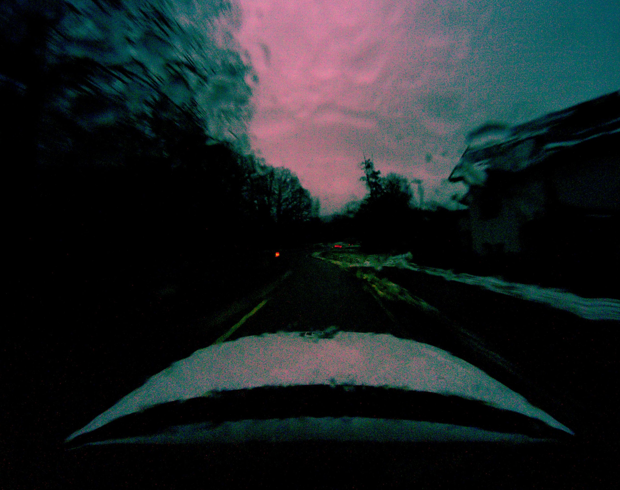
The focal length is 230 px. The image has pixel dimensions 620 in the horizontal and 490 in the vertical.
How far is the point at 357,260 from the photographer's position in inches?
919

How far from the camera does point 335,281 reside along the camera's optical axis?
10.2 m

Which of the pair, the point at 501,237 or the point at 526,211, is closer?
the point at 526,211

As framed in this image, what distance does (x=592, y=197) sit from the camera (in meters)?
11.8

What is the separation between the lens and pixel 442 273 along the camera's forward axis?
10825mm

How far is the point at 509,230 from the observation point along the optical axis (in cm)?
1378

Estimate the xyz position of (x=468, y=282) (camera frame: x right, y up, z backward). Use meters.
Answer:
(5.56, -1.38, -8.38)

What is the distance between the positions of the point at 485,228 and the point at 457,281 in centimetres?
960

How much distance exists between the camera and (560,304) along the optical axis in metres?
5.23

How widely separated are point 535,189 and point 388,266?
8905 millimetres

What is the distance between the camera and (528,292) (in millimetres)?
6376

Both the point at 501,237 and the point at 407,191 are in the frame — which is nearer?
the point at 501,237

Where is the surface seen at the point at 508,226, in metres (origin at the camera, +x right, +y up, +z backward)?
(11.50, 1.02, -13.70)

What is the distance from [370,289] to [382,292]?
664mm

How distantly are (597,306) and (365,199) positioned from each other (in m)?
30.9

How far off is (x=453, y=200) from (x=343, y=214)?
28629 millimetres

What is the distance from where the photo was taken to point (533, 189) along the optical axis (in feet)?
41.4

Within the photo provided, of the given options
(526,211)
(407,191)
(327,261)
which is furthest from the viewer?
(407,191)

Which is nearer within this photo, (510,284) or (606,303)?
(606,303)

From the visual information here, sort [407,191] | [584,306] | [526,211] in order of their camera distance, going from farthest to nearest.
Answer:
[407,191]
[526,211]
[584,306]

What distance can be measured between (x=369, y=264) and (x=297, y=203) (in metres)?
57.1

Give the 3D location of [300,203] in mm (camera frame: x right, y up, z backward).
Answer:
(-4477, 12526, -73183)

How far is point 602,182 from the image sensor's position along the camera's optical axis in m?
11.6
